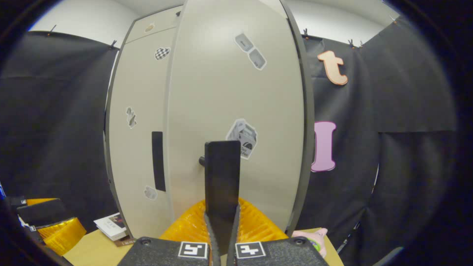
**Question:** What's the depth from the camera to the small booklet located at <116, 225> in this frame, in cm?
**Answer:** 40.7

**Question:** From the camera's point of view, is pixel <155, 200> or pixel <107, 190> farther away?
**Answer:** pixel <107, 190>

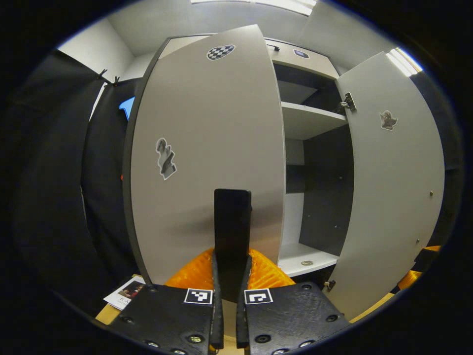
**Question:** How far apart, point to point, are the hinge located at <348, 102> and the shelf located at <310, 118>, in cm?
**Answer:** 12.1

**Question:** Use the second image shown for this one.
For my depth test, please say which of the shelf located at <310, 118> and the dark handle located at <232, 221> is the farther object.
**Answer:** shelf

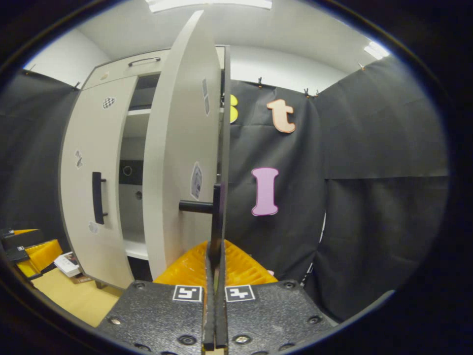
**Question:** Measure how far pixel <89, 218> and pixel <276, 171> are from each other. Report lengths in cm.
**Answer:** 90.4

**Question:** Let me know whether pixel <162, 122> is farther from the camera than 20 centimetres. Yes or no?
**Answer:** No

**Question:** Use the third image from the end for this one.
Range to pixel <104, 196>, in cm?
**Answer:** 77.6

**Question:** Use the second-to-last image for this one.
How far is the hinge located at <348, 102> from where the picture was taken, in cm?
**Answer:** 27.3

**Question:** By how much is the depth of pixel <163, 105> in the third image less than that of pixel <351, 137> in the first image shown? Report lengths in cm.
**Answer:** 64.3

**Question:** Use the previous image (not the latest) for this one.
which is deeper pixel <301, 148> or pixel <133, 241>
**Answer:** pixel <301, 148>

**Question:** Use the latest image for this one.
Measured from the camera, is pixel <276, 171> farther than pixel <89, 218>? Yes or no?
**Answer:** Yes

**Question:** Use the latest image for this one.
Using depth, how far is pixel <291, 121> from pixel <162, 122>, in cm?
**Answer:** 100.7

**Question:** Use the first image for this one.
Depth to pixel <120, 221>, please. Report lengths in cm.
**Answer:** 44.6

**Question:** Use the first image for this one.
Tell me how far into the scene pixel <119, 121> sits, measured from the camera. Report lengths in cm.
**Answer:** 33.4

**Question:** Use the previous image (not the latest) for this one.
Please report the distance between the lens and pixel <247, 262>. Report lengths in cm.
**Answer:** 10.4

